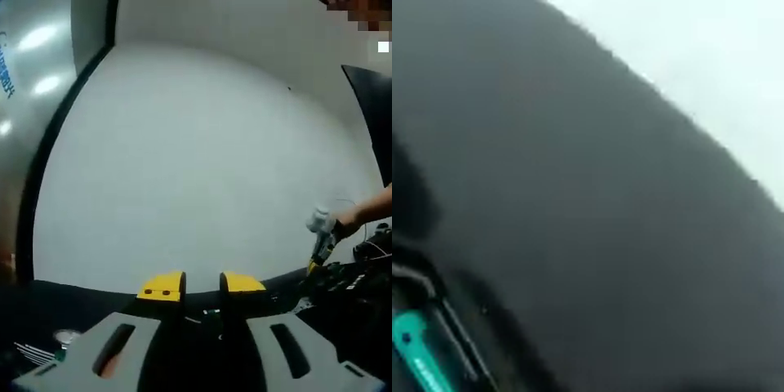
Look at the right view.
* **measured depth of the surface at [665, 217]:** 24.8cm.
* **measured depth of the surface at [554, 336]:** 16.8cm.
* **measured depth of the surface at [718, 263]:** 23.5cm.
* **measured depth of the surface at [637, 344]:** 17.7cm.
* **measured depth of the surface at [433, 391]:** 12.4cm.
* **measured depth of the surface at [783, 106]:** 29.2cm.
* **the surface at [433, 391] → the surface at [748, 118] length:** 29.6cm.
